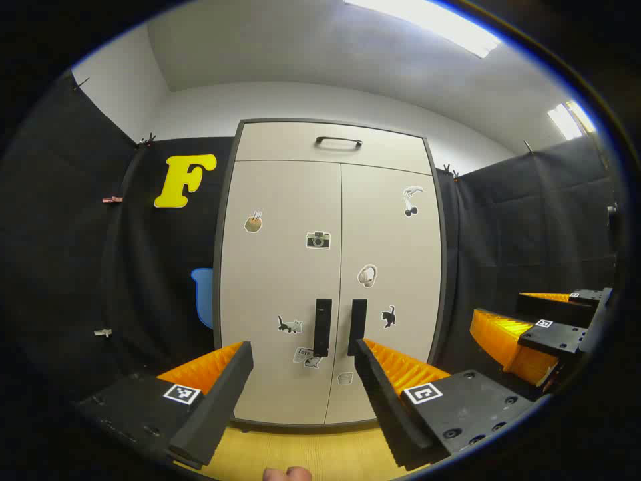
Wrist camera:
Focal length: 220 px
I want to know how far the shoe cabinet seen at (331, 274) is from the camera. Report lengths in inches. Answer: approximately 17.3 in
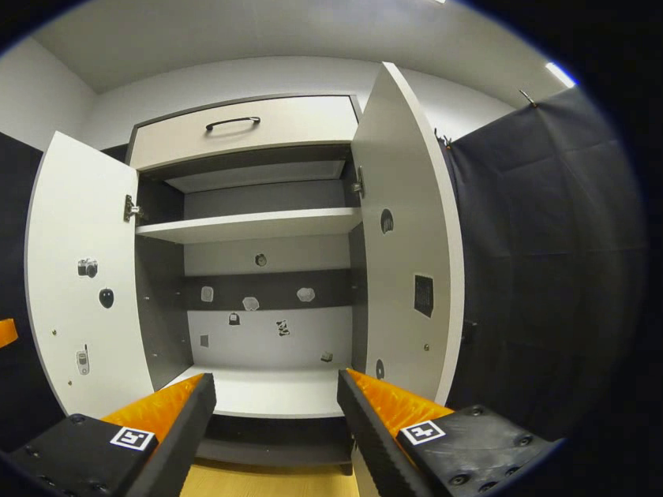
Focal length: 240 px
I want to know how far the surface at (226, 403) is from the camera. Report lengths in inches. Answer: approximately 15.1 in
